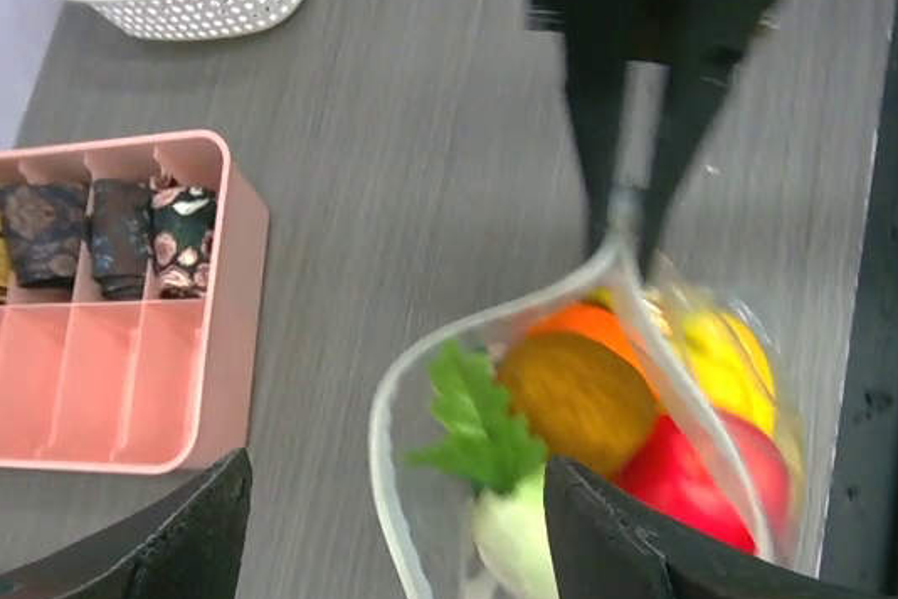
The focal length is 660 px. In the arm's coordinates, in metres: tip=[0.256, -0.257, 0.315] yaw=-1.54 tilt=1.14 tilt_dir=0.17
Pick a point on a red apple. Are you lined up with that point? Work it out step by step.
Red apple: pixel (665, 473)
Where the gripper would land, going straight down: (492, 499)
Offset right in the picture: about 0.066 m
Offset up in the picture: about 0.010 m
Picture right, in the arm's axes = (cos(yaw), sin(yaw)) = (cos(-1.54), sin(-1.54)) = (0.031, -1.000)
Picture up, in the arm's axes = (-sin(yaw), cos(yaw)) = (1.000, 0.031)
Move = offset right * picture right + offset up * picture up = 0.066 * (0.031, -1.000) + 0.010 * (1.000, 0.031) = (0.012, -0.066) m
Target = tip + move = (0.256, -0.257) + (0.012, -0.066) = (0.268, -0.323) m
Distance to move = sqrt(0.012^2 + (-0.066)^2) = 0.067 m
Lined up (within 0.02 m)? 0.067 >= 0.02, so no
